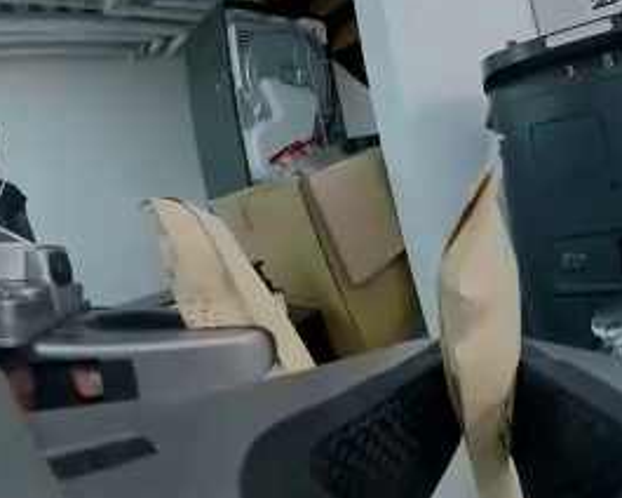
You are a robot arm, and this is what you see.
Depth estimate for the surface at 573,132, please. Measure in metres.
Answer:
0.517 m
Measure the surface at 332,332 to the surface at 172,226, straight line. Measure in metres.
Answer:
0.774 m
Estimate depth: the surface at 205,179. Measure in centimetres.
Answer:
187.5 cm
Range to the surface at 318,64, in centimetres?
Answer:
164.4 cm
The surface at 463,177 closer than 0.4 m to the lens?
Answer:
no
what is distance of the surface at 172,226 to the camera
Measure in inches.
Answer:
6.9 in
